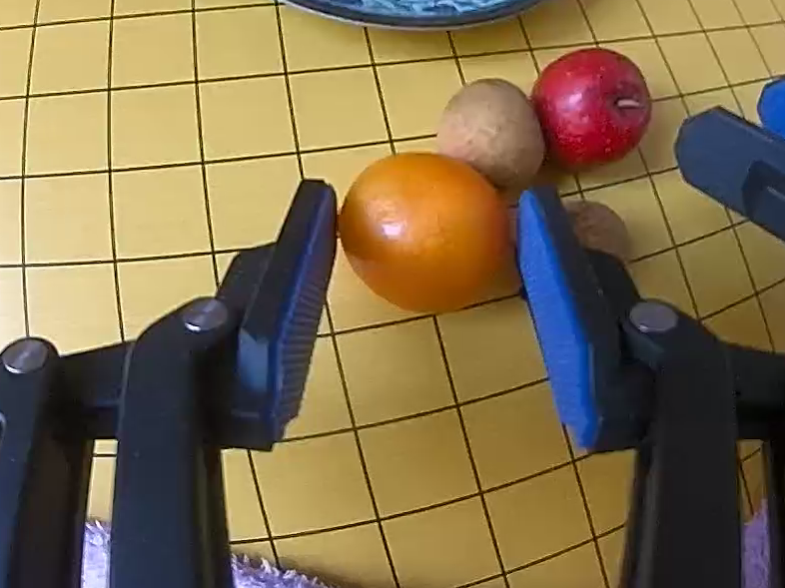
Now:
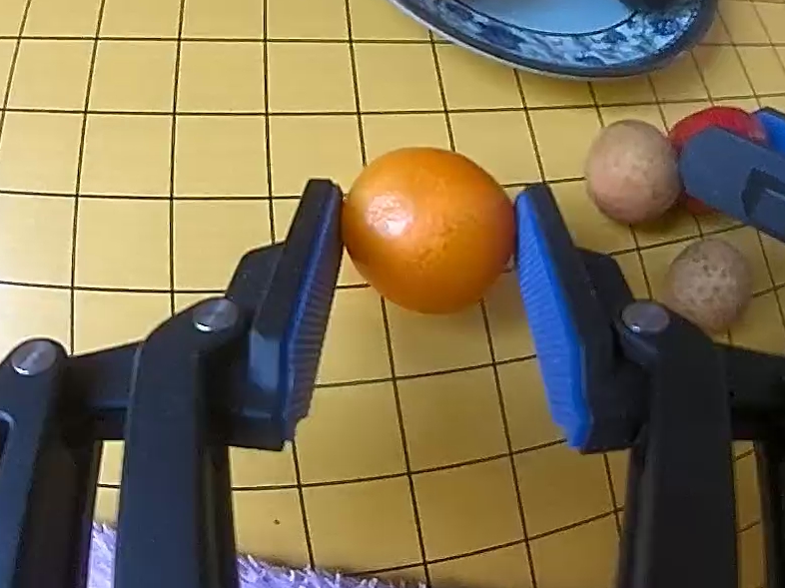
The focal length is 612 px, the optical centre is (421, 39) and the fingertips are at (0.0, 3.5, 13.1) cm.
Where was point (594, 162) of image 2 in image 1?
[446, 119]
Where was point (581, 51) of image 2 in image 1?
[434, 0]
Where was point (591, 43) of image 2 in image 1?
out of view
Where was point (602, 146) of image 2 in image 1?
[456, 102]
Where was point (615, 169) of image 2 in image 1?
[465, 126]
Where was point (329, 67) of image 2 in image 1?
[172, 38]
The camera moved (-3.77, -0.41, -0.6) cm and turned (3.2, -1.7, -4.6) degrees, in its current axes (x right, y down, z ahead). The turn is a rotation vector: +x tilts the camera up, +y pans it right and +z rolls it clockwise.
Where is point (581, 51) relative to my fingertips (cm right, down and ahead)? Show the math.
Match in image 1: (434, 0)
Lens distortion: small
With the camera's turn undone = (434, 0) rotated by (-3.2, 1.7, 4.6) degrees = (454, 36)
Parallax in x = 454 - 581 = -127 px
Pixels from centre = 454 - 421 = 33 px
Depth = (focal length * move right - pixels from centre * move ahead) / parallax = (612 * (-3.77) - 33 * (-0.6)) / (-127) = (-2307.24 - (-19.8)) / (-127) = -2287.44 / (-127) = 18.0 cm
Right of the camera = (x - centre x) * depth / focal length = (581 - 421) * 18.0 / 612 = 4.7 cm
Down from the camera = (y - centre y) * depth / focal length = (51 - 39) * 18.0 / 612 = 0.4 cm
Offset = (right, down, depth) - fingertips = (4.7, 0.4, 18.0) - (0.0, 3.5, 13.1) = (4.7, -3.1, 4.9) cm
Between the fingers? no
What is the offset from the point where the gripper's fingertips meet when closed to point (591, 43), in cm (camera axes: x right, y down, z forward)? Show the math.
Match in image 1: out of view, so can't triangulate
Estimated depth ~ 18.0 cm
Right of the camera ~ 5.2 cm
Down from the camera ~ 0.1 cm
Offset = (right, down, depth) - fingertips = (5.2, 0.1, 18.0) - (0.0, 3.5, 13.1) = (5.2, -3.4, 4.9) cm
Between the fingers? no
